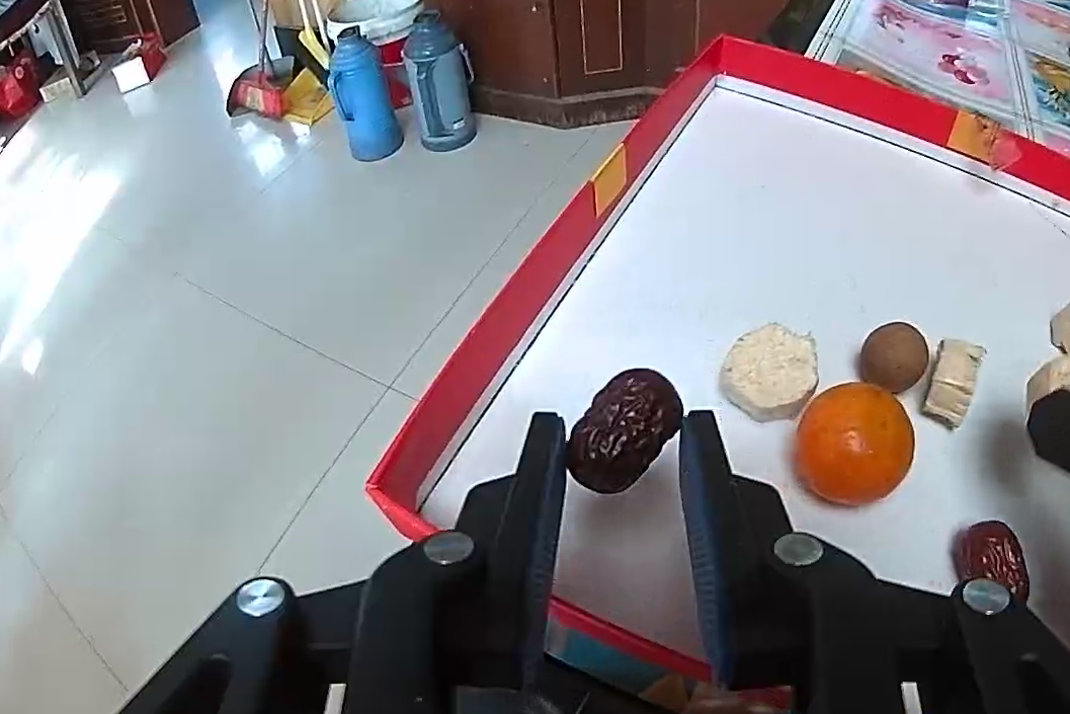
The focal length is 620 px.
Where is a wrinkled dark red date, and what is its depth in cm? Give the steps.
Position in the image: (625, 446)
Endpoints: (580, 485), (665, 377)
Span in the image = √((665 − 580)² + (485 − 377)²) = 137 px
True span ≈ 2.7 cm
Distance from the camera = focal length × true span ÷ span in the image = 620 × 2.7 ÷ 137 = 12.2 cm
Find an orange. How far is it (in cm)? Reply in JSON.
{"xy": [855, 446], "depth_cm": 14.1}
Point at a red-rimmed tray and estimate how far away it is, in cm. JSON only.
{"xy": [625, 180], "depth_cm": 22.8}
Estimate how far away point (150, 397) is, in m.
1.038
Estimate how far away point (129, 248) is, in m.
1.375
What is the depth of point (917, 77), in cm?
35.6
